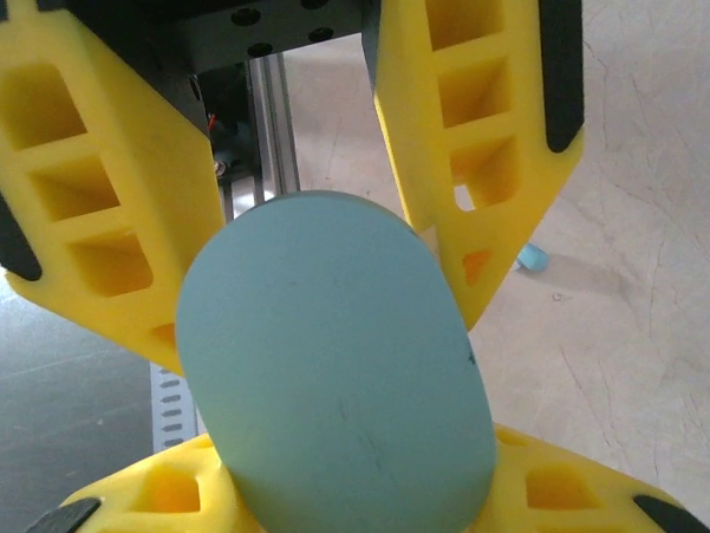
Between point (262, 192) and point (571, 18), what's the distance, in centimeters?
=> My estimate is 33.6 centimeters.
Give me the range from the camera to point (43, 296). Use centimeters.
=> I'd say 7.2 centimeters.
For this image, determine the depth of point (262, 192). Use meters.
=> Point (262, 192) sits about 0.382 meters away.
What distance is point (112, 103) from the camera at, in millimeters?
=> That's 65 millimeters.
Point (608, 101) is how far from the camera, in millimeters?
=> I'd estimate 313 millimeters.
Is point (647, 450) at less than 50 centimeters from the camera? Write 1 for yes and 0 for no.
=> 1
